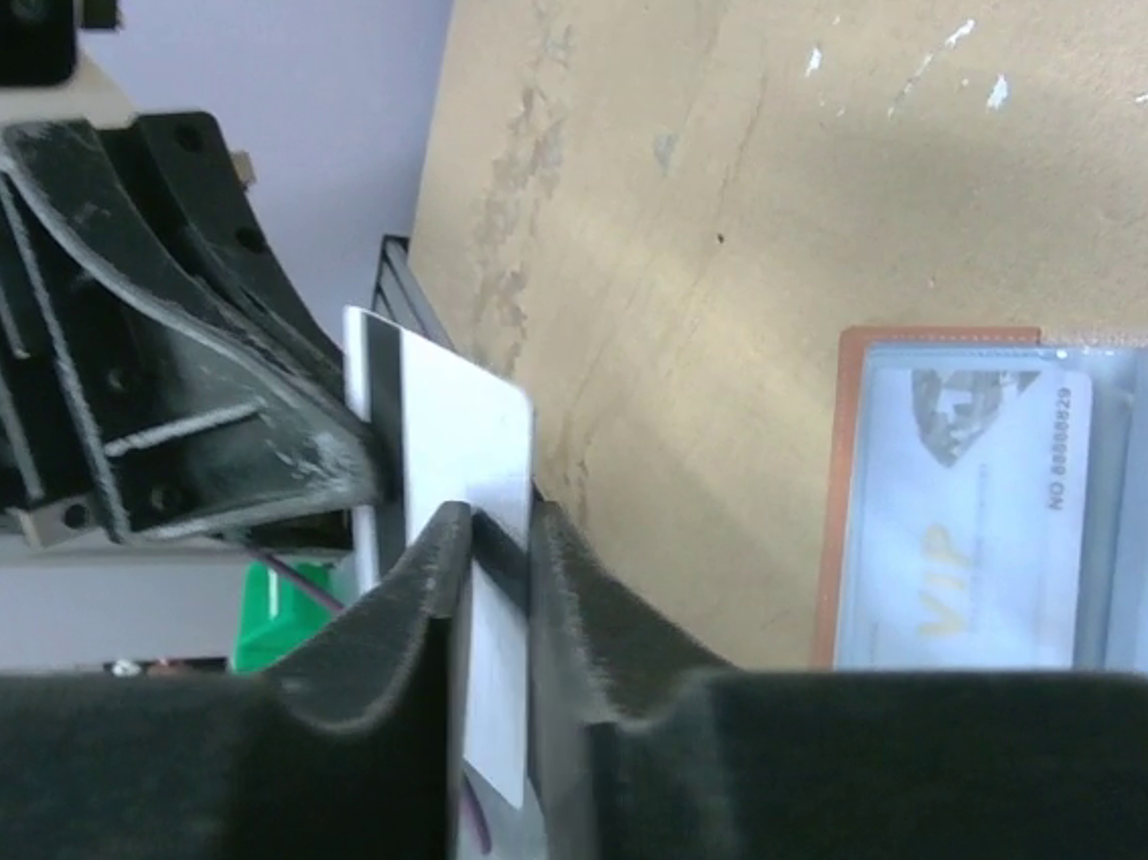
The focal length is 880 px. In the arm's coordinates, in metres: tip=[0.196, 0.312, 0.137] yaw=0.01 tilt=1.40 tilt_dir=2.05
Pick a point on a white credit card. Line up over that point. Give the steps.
White credit card: pixel (974, 437)
Where the gripper would land: (989, 528)
Error right in the image ≈ -0.001 m
Error up in the image ≈ 0.020 m
Image right, in the arm's axes = (cos(yaw), sin(yaw)) = (cos(0.01), sin(0.01)) = (1.000, 0.010)
Image up, in the arm's axes = (-sin(yaw), cos(yaw)) = (-0.010, 1.000)
Move = error right · image right + error up · image up = -0.001 · (1.000, 0.010) + 0.020 · (-0.010, 1.000) = (-0.001, 0.020) m
New position = tip + move = (0.196, 0.312) + (-0.001, 0.020) = (0.195, 0.332) m
Length of the move = √((-0.001)² + 0.020²) = 0.02002 m
Lined up to begin with (within 0.02 m)? 0.02002 ≥ 0.02, so no
